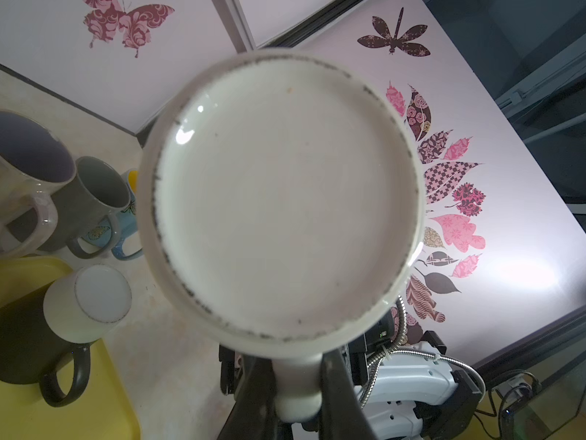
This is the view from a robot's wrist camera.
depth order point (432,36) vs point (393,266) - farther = point (432,36)
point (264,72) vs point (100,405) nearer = point (264,72)
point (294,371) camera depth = 6.8 cm
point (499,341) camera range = 66.0 cm
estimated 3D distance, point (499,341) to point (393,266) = 84.3 cm
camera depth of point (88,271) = 26.8 cm
